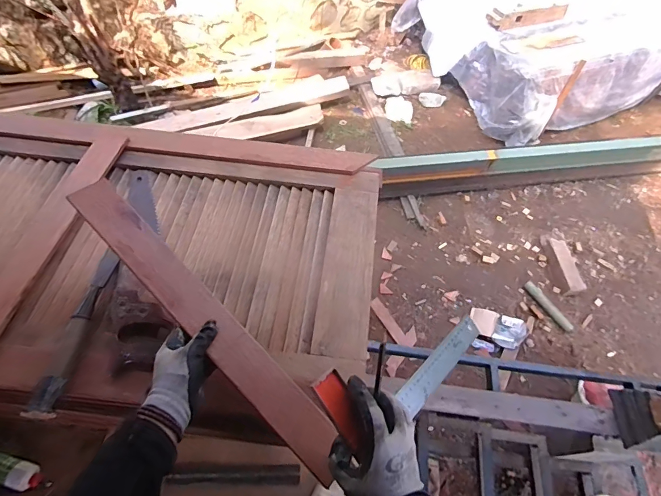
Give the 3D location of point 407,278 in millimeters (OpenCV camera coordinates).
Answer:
(471, 184, 2326)

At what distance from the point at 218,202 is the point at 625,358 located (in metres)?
2.34

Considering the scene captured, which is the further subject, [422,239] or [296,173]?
[422,239]

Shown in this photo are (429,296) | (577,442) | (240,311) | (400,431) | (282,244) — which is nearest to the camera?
(400,431)

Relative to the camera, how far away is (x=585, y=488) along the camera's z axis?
1703 mm

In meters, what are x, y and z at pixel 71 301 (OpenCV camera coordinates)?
(-0.478, 0.097, 0.735)

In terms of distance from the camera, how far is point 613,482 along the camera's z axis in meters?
1.72

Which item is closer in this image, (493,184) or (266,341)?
(266,341)

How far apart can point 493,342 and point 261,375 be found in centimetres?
181.6

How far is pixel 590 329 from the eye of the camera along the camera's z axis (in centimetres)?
216.1

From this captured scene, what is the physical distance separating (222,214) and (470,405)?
1121mm

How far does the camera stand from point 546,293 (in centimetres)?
225.8

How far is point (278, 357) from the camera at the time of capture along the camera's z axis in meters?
0.69

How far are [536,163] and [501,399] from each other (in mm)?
1742

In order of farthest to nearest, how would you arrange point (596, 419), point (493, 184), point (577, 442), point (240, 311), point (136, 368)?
point (493, 184), point (577, 442), point (596, 419), point (240, 311), point (136, 368)

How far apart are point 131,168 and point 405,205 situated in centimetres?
191.6

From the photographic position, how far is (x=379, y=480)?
42.2 centimetres

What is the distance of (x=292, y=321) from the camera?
0.73 m

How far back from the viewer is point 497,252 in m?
2.39

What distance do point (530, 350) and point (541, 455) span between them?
0.61 metres

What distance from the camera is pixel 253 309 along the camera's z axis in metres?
0.74

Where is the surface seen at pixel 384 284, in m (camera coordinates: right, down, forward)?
(0.330, 0.218, 2.333)

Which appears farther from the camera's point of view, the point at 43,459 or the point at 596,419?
the point at 596,419
